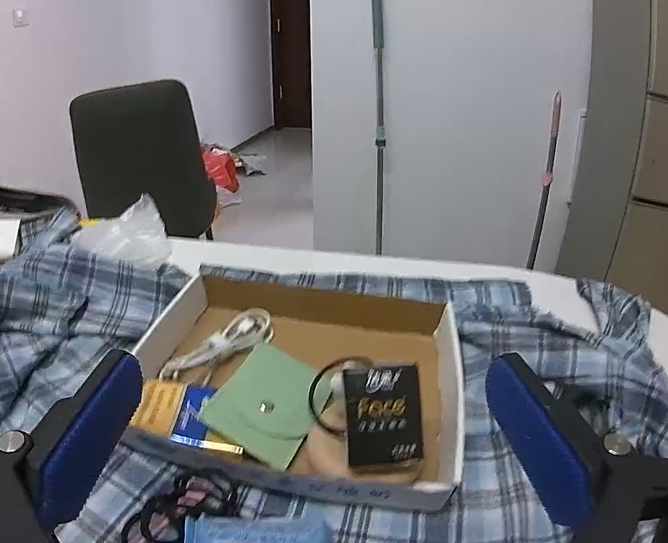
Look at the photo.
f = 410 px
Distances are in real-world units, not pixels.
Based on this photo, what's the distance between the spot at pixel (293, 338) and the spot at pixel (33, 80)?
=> Roughly 6.1 feet.
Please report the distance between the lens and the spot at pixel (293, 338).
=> It's about 1.2 feet away.
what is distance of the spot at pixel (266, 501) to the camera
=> About 0.8 feet from the camera.
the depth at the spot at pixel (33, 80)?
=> Close to 4.4 feet.
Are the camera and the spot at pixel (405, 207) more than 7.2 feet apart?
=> No.
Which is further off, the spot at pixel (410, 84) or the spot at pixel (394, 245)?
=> The spot at pixel (394, 245).
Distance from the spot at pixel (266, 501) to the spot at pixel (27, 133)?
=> It comes to 6.3 feet.
